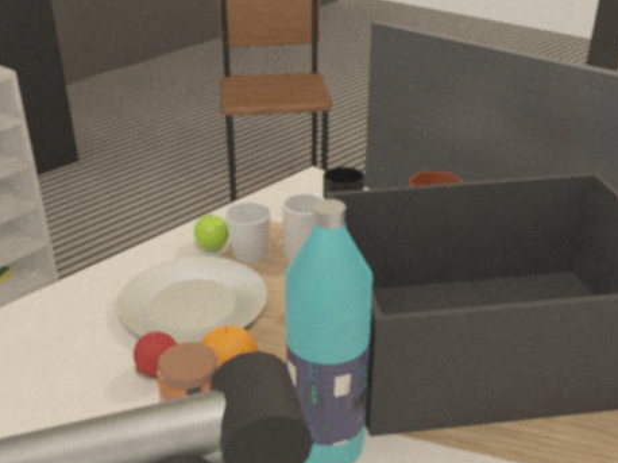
- Estimate depth: pixel x=593, y=278.
[A] 458 centimeters
[B] 54 centimeters
[C] 110 centimeters
[D] 224 centimeters
- C
- Is the cup located at x=248, y=235 more in the foreground than the bottle located at x=329, y=336?
[A] No
[B] Yes
- A
- how far away is pixel x=467, y=151 from the camera in this shot
[A] 259 centimeters
[B] 45 centimeters
[C] 145 centimeters
[D] 81 centimeters
- C
- please estimate depth for pixel x=410, y=267
[A] 111 centimeters
[B] 55 centimeters
- A
- I'd like the distance from the camera to the plate located at x=192, y=297.
[A] 26 centimeters
[B] 109 centimeters
[C] 54 centimeters
- B
